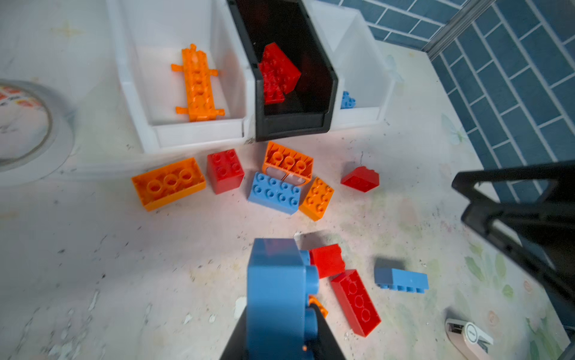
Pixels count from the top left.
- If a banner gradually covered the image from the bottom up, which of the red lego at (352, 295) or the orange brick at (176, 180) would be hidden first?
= the red lego
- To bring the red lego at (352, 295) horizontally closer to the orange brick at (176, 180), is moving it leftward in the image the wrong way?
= no
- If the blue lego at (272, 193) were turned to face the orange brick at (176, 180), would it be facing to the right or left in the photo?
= left
